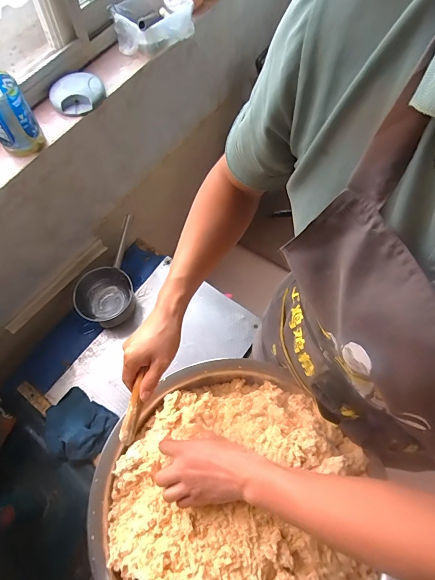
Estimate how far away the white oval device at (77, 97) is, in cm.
77.3
